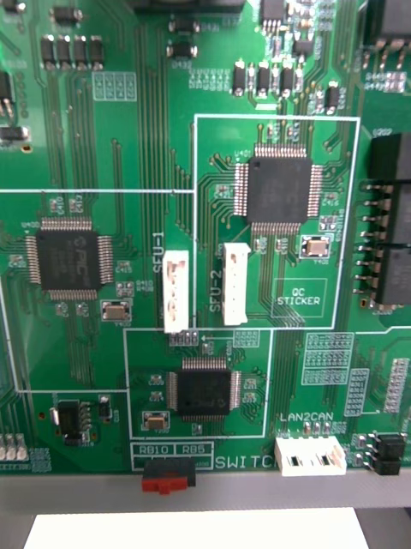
Operator: How far into the scene is the board at 154,129, counting from the camera?
a. 0.16m b. 0.09m c. 0.28m d. 0.05m
Robot: d
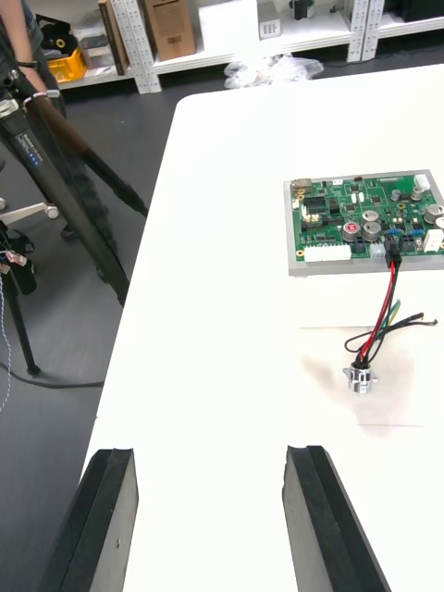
Operator: How far into the scene is the board at 365,222, counting from the camera?
a. 0.68m b. 1.05m c. 0.43m
Robot: c
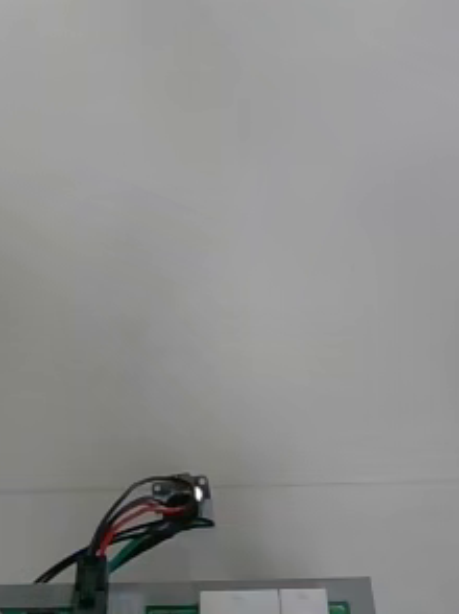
Operator: How far into the scene is the small black plug at 86,596, counting from the camera?
a. 1.06m b. 1.93m c. 0.32m d. 0.58m
Robot: c
